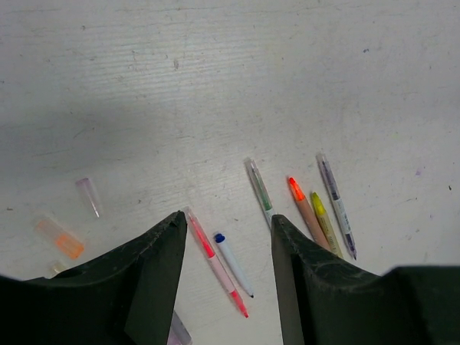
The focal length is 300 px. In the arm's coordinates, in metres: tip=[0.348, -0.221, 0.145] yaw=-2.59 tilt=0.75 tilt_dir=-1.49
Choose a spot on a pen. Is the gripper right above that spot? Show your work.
Pen: at (328, 178)
Spot straight below the gripper: (175, 174)
Gap right in the image ≈ 0.160 m
Gap up in the image ≈ -0.014 m
Image right, in the arm's axes = (cos(yaw), sin(yaw)) = (cos(-2.59), sin(-2.59)) = (-0.852, -0.524)
Image up, in the arm's axes = (-sin(yaw), cos(yaw)) = (0.524, -0.852)
Move = gap right × image right + gap up × image up = 0.160 × (-0.852, -0.524) + (-0.014) × (0.524, -0.852) = (-0.144, -0.072) m
Target = tip + move = (0.348, -0.221) + (-0.144, -0.072) = (0.204, -0.293) m
Distance to move = √((-0.144)² + (-0.072)²) = 0.161 m
Lined up (within 0.02 m)? 0.161 ≥ 0.02, so no
